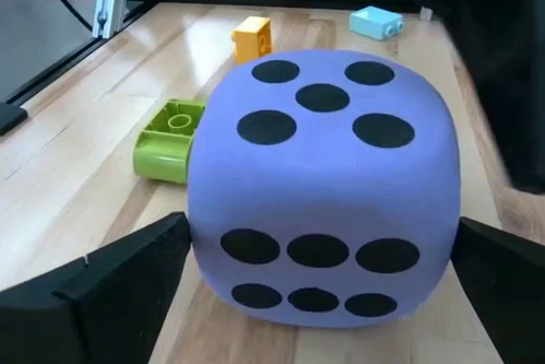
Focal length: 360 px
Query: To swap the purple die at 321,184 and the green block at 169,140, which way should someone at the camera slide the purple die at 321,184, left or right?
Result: left
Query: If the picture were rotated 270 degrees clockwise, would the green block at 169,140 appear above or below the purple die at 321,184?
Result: below
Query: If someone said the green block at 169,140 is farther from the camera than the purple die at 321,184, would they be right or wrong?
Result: right
